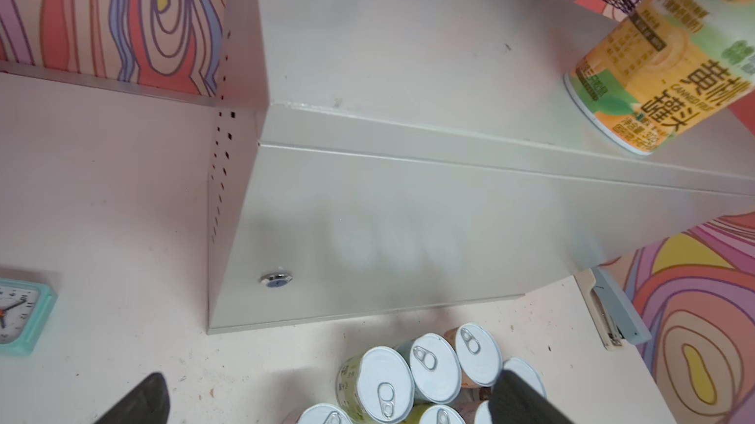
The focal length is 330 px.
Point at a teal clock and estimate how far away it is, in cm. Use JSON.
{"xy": [1, 316], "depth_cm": 31.0}
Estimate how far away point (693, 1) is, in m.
0.17
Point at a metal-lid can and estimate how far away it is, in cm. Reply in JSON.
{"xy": [429, 354], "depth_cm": 41.4}
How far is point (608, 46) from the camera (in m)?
0.20
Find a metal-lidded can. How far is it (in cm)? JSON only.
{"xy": [373, 379], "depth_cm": 37.5}
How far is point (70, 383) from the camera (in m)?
0.33
